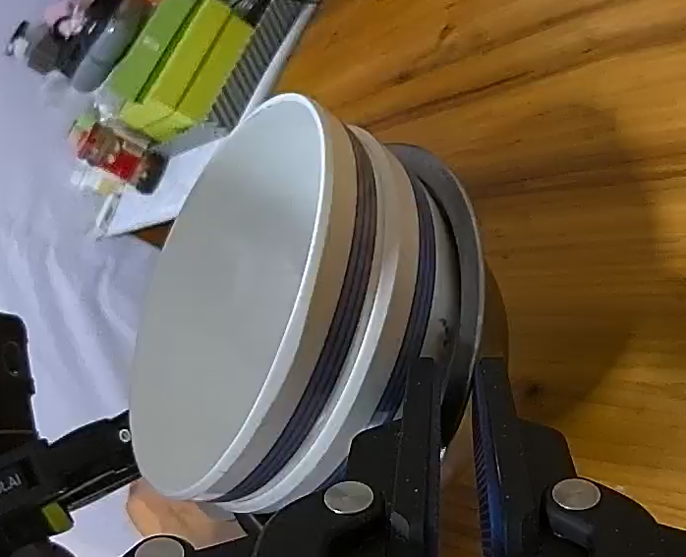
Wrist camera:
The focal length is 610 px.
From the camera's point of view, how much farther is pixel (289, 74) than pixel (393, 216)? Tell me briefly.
Estimated 46.3 cm.

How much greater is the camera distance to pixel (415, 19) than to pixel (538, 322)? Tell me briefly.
Depth difference is 19.4 cm.

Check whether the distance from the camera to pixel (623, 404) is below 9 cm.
No

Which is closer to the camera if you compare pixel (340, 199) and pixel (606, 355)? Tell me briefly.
That's pixel (340, 199).

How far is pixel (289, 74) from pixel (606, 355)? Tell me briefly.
My estimate is 48.8 cm.

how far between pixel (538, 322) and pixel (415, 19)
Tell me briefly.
About 28.6 cm apart.

